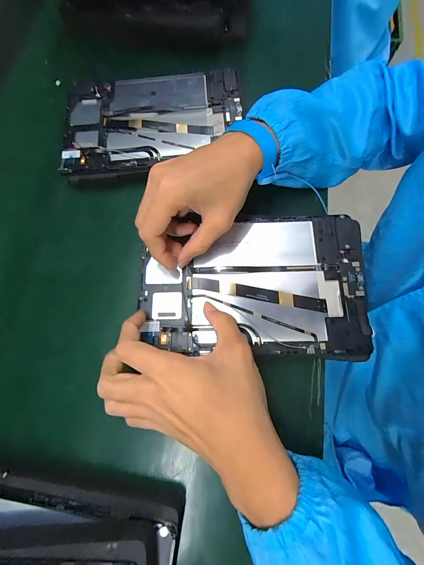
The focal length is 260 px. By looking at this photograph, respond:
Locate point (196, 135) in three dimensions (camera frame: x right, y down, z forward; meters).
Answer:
(-0.021, -0.196, 0.321)

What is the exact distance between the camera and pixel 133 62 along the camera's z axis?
0.409 metres

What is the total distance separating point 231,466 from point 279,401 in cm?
10.8

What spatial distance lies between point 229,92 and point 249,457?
404 millimetres

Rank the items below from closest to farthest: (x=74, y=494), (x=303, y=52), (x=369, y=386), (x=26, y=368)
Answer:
(x=74, y=494), (x=26, y=368), (x=369, y=386), (x=303, y=52)

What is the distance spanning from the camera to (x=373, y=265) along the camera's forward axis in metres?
0.326

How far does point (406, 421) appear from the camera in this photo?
10.55 inches

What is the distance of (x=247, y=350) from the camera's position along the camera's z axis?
0.241 meters

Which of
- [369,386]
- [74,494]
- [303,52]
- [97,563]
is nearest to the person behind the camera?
[97,563]

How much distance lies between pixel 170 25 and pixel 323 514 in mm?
558

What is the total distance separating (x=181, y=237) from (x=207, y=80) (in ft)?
0.766

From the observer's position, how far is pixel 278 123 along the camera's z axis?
234mm

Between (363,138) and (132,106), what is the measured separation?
11.70 inches

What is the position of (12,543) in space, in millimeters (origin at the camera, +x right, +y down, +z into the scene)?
(-164, 211, 244)

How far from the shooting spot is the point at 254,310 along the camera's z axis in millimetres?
281

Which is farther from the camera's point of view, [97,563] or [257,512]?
[97,563]

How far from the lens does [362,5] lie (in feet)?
1.702

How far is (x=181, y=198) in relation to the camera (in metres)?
0.213

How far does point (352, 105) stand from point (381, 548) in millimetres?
371

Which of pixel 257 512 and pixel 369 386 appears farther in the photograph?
pixel 369 386

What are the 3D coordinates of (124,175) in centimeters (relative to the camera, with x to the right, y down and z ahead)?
(-11.3, -14.1, 32.3)

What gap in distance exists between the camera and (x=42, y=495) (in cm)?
26.5
